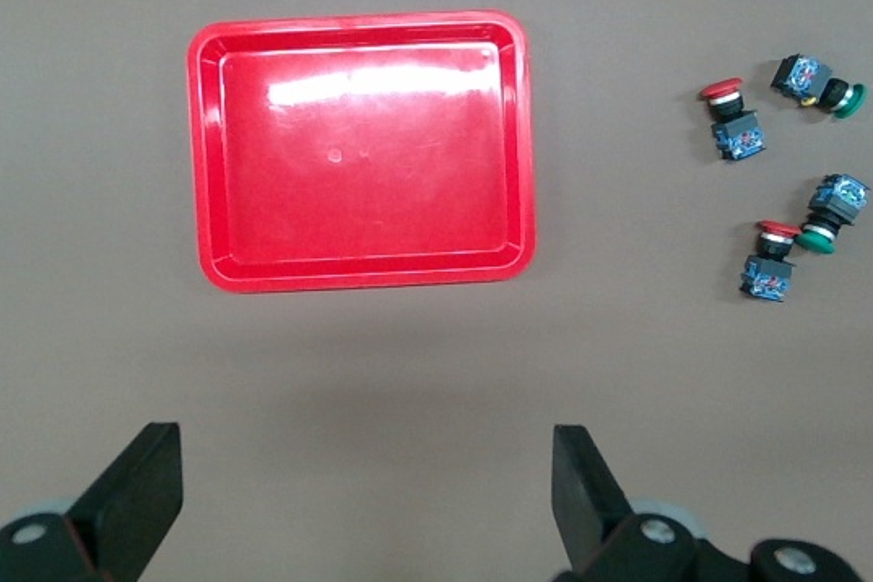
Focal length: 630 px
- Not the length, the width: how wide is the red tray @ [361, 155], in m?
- about 0.334 m
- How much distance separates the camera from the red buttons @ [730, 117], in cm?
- about 62.9 cm
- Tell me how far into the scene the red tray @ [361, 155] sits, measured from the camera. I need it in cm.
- about 64.2 cm
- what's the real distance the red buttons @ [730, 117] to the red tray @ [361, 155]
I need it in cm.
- about 37.3 cm
